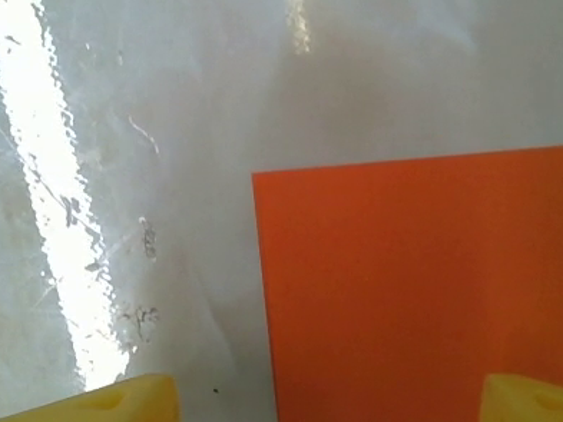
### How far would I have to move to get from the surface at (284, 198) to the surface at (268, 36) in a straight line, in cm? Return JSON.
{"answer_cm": 3.0}

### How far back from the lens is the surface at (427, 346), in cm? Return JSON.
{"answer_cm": 11.2}

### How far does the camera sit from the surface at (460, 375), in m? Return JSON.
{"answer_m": 0.113}

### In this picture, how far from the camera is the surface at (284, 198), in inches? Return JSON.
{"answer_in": 4.2}

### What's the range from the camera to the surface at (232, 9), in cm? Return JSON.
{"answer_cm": 10.2}

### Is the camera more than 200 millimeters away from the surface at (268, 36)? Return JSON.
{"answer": false}

